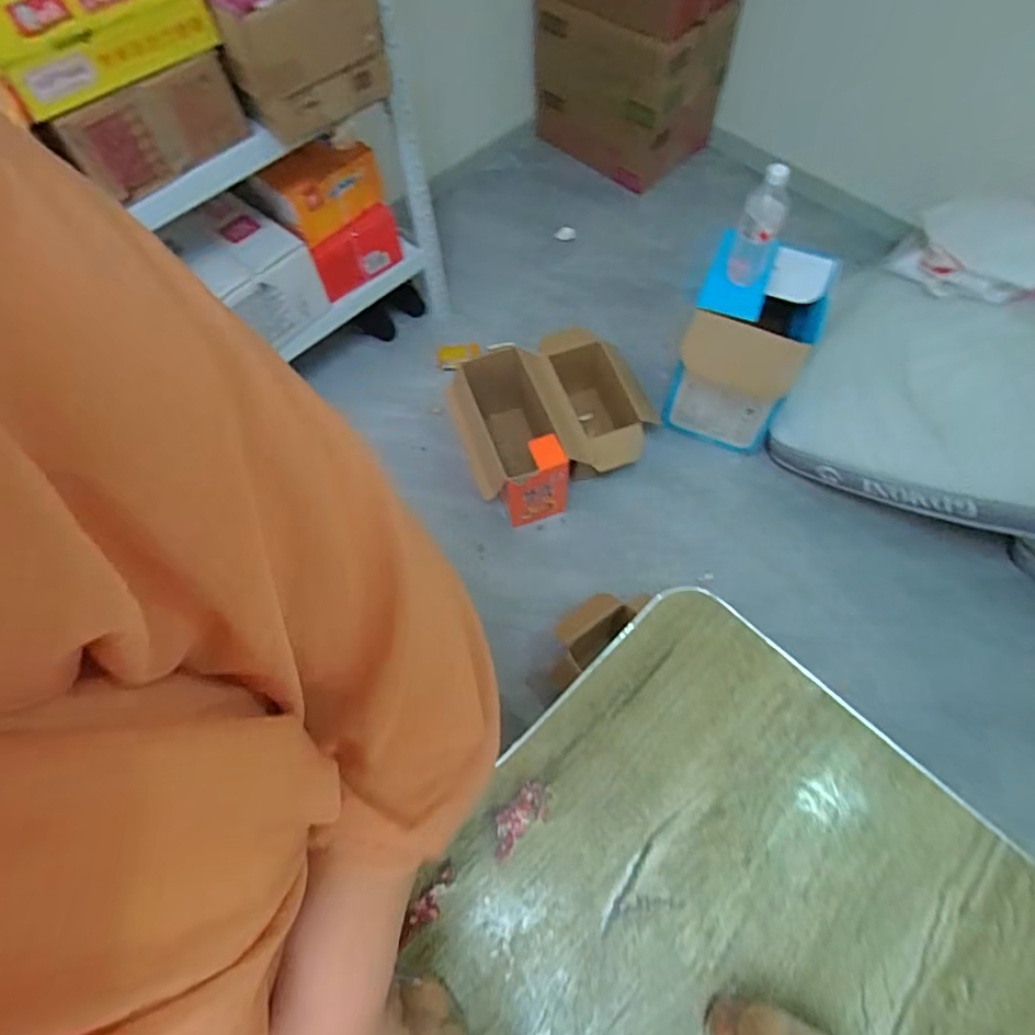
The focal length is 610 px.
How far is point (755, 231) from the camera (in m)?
1.089
